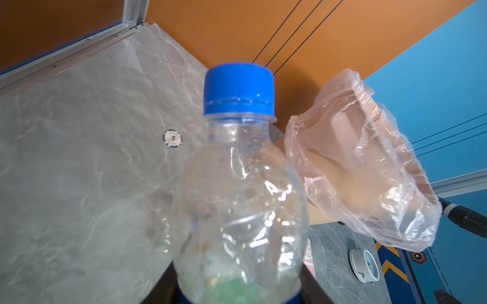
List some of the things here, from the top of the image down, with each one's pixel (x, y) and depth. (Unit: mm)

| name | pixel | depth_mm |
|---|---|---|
| white round object | [172, 138] | 367 |
| bin with plastic bag | [351, 158] | 224 |
| white round object | [364, 267] | 518 |

